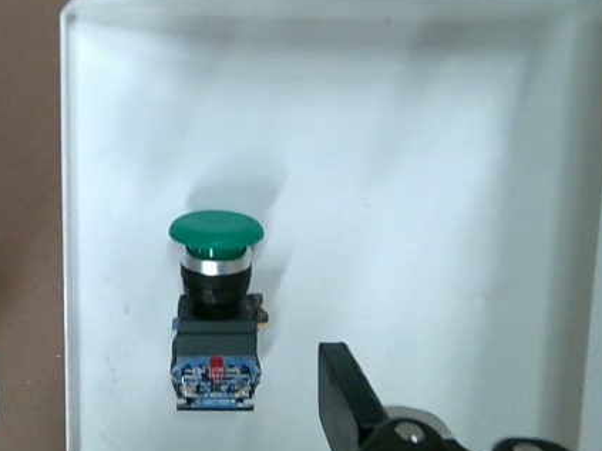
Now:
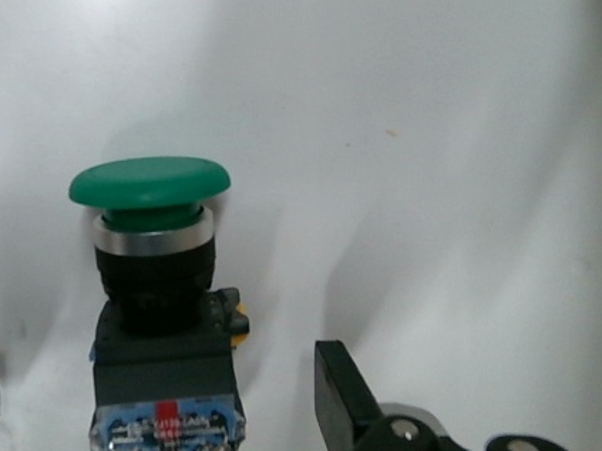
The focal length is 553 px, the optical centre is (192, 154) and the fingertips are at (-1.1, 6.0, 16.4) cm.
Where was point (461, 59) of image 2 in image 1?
[416, 161]
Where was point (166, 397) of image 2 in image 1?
[216, 354]
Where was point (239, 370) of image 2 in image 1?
[260, 342]
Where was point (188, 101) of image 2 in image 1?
[241, 176]
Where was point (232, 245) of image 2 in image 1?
[261, 266]
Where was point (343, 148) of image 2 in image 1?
[335, 212]
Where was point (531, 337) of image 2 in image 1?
[447, 339]
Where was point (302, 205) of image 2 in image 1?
[307, 245]
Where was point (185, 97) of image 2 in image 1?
[239, 174]
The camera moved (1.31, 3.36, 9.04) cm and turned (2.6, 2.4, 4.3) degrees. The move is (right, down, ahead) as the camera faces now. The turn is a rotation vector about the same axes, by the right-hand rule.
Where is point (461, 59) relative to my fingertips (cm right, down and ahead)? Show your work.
Same point in image 1: (416, 161)
Lens distortion: small
With the camera's turn undone = (416, 161) rotated by (-2.6, -2.4, -4.3) degrees = (391, 170)
Disparity in y = 170 - 59 = 111 px
Pixels from centre = 170 - 154 = 16 px
Depth = (focal length * move down - pixels from centre * move ahead) / disparity = (553 * 3.36 - 16 * 9.04) / 111 = (1858.08 - 144.64) / 111 = 1713.44 / 111 = 15.4 cm
Right of the camera = (x - centre x) * depth / focal length = (461 - 192) * 15.4 / 553 = 7.5 cm
Down from the camera = (y - centre y) * depth / focal length = (59 - 154) * 15.4 / 553 = -2.6 cm
From the fingertips = (right, down, depth) - fingertips = (7.5, -2.6, 15.4) - (-1.1, 6.0, 16.4) = (8.6, -8.6, -1.0) cm
Would closing now pinch that exact spot? no
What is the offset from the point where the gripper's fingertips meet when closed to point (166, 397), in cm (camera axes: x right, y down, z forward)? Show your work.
Same point in image 1: (216, 354)
Lens distortion: small
With the camera's turn undone = (216, 354) rotated by (-2.6, -2.4, -4.3) degrees = (209, 381)
Disparity in x = 209 - 166 = 43 px
Pixels from centre = 209 - 192 = 17 px
Depth = (focal length * move right - pixels from centre * move ahead) / disparity = (553 * 1.31 - 17 * 9.04) / 43 = (724.43 - 153.68) / 43 = 570.75 / 43 = 13.3 cm
Right of the camera = (x - centre x) * depth / focal length = (166 - 192) * 13.3 / 553 = -0.6 cm
Down from the camera = (y - centre y) * depth / focal length = (397 - 154) * 13.3 / 553 = 5.8 cm
From the fingertips = (right, down, depth) - fingertips = (-0.6, 5.8, 13.3) - (-1.1, 6.0, 16.4) = (0.5, -0.2, -3.1) cm
Would closing now pinch that exact spot? maybe
